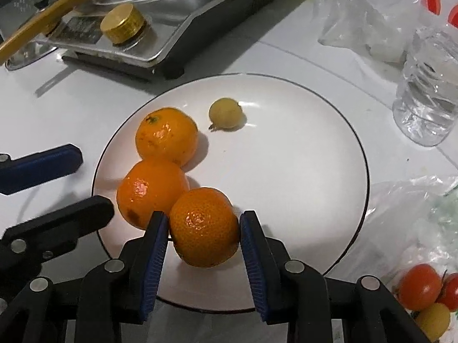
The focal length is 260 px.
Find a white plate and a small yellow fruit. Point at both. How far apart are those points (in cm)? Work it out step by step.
White plate: at (293, 166), depth ~ 17.1 cm
Small yellow fruit: at (226, 115), depth ~ 18.9 cm
Offset in the image plane ~ 5.8 cm
Depth offset = 18.9 - 17.1 = 1.8 cm
Total distance = sqrt(offset in the image plane**2 + depth offset**2) = sqrt(5.8**2 + 1.8**2) = 6.1 cm
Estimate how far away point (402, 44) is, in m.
0.196
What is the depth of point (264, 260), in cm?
8.2
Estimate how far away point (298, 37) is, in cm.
29.5
